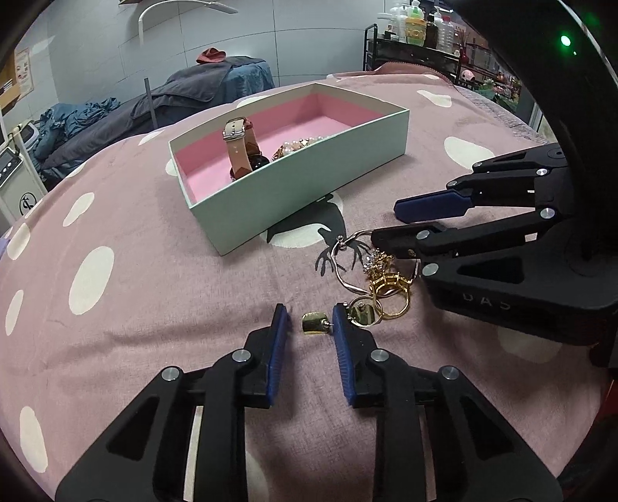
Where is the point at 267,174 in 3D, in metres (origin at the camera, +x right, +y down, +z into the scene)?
(-0.026, -0.046, 0.141)

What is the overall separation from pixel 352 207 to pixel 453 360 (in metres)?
0.124

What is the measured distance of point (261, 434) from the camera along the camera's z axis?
3.14 inches

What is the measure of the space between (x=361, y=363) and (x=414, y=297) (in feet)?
0.198

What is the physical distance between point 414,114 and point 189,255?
32.0 centimetres

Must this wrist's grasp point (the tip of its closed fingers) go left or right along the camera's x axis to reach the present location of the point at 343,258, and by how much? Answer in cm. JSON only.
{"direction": "right", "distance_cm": 2.2}

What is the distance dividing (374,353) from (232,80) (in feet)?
3.007

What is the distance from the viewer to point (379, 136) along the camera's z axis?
6.87 inches

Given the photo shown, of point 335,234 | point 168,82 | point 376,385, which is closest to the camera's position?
point 376,385

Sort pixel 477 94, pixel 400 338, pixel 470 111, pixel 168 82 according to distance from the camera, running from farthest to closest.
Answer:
pixel 168 82, pixel 477 94, pixel 470 111, pixel 400 338

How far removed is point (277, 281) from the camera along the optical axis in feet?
0.461

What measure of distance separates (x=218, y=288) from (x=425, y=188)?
0.575 ft

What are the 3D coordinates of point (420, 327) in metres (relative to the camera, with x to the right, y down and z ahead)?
(0.057, 0.040, 0.108)

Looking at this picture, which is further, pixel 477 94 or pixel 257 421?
pixel 477 94

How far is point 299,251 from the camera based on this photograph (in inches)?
6.07

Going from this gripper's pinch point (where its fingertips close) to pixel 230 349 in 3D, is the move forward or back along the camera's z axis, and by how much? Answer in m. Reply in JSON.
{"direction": "back", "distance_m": 0.019}

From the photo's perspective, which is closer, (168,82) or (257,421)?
(257,421)

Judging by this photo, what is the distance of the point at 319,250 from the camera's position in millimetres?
153

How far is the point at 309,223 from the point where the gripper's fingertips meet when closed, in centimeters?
6.6

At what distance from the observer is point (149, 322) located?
0.119m

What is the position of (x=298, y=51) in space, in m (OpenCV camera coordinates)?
(-0.054, -1.095, 0.977)

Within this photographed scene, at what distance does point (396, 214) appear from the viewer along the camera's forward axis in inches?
6.26

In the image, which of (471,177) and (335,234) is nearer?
(471,177)

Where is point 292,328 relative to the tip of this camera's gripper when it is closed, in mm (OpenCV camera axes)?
(-8, 6, -12)

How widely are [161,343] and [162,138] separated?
1.165ft

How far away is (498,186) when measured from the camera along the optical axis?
9.9 centimetres

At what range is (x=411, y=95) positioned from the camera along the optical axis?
0.313m
